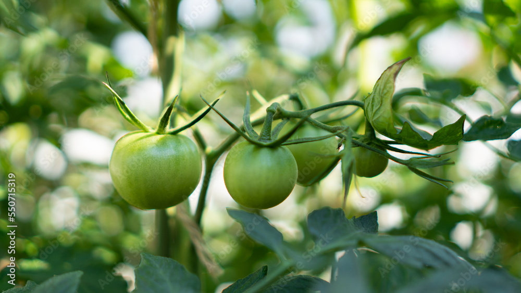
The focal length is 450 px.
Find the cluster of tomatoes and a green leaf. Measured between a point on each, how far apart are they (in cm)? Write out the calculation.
Cluster of tomatoes: pixel (244, 168), depth ≈ 28.9 cm
Green leaf: pixel (415, 252), depth ≈ 23.1 cm
Gap in the image plane ≈ 9.9 cm
Depth gap = 28.9 - 23.1 = 5.8 cm
Distance = sqrt(gap in the image plane^2 + depth gap^2) = sqrt(9.9^2 + 5.8^2) = 11.5 cm
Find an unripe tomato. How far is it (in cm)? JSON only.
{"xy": [154, 169], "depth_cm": 30.8}
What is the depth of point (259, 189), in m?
0.289
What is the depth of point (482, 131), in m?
0.313
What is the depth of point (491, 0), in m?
0.428
